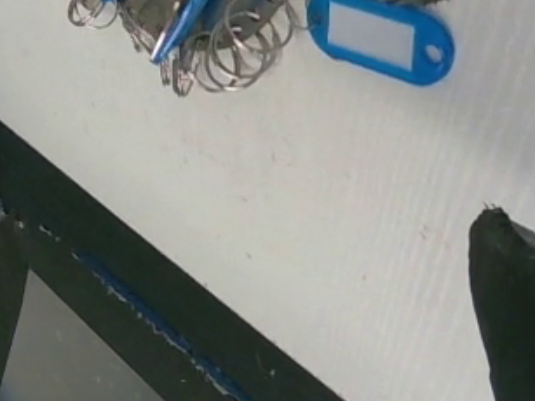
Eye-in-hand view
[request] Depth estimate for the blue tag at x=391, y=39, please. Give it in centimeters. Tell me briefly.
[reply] About 21 centimeters from the camera.
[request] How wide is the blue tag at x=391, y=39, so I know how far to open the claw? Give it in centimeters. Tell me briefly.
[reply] Looks like 2 centimeters.
